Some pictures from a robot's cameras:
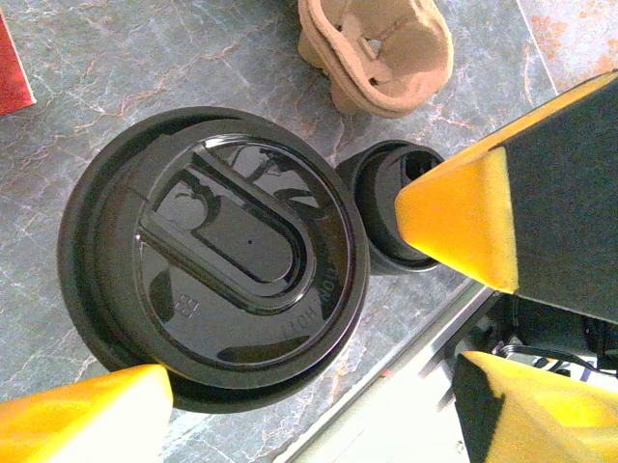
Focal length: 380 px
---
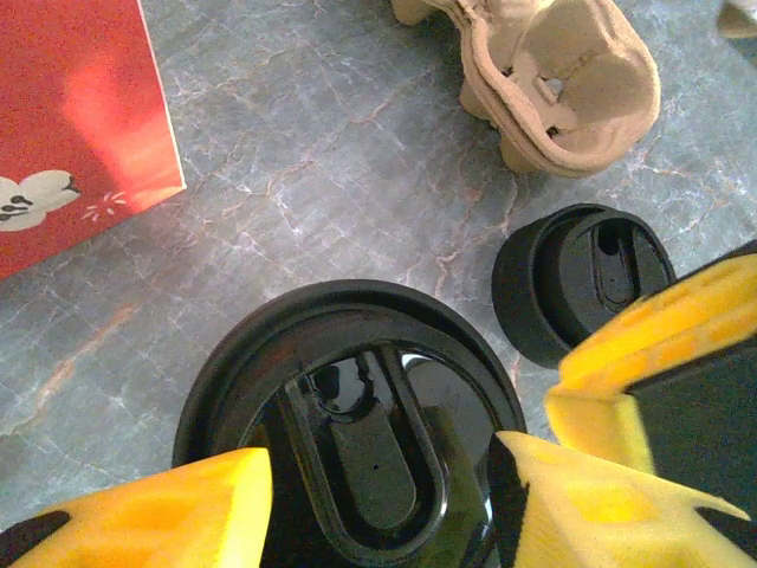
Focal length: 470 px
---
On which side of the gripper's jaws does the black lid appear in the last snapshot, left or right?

Right.

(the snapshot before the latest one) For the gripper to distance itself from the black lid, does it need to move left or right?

Right.

